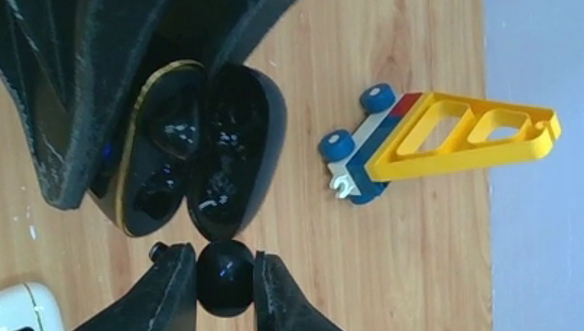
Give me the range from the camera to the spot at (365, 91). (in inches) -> around 21.5 in
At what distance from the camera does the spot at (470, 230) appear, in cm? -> around 66.5 cm
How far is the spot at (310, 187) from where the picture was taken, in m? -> around 0.509 m
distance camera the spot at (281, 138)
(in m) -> around 0.159 m
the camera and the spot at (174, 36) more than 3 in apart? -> yes
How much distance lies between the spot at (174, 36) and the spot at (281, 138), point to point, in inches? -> around 1.4 in
